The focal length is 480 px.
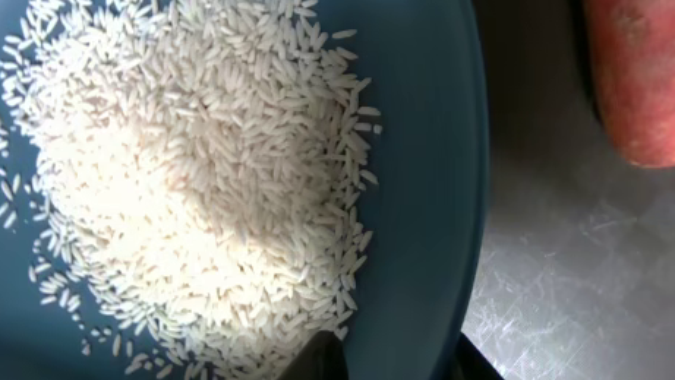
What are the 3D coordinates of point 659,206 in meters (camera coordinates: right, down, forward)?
(0.094, 0.005, 0.130)

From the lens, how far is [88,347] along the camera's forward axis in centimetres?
16.9

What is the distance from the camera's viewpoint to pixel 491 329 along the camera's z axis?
0.15 meters

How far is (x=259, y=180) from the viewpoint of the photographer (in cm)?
14.5

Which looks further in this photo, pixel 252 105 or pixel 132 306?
pixel 132 306

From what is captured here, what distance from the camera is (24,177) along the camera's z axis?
0.17 metres

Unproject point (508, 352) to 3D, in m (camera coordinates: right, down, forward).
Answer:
(0.055, 0.052, 0.147)

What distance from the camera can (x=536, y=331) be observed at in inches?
5.67

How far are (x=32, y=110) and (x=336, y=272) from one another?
112 mm

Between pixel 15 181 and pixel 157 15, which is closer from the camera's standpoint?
pixel 157 15

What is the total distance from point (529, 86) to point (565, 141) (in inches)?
0.75

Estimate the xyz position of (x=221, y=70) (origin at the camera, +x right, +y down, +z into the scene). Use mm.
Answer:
(-34, -35, 144)

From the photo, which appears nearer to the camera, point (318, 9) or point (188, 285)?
point (318, 9)

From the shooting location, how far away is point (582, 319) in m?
0.14

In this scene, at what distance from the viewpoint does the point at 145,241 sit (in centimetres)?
15.8

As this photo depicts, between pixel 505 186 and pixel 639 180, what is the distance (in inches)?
1.49

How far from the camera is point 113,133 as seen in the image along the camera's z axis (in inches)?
6.13

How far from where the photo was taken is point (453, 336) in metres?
0.08

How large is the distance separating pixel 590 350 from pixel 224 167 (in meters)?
0.13

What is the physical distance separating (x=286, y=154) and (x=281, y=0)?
44 mm
